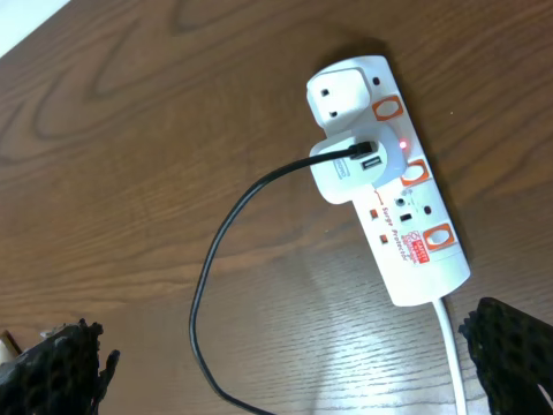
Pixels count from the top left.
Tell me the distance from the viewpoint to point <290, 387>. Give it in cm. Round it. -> About 39 cm
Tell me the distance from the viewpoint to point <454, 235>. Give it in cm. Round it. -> About 30 cm
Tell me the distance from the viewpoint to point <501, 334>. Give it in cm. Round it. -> About 8 cm
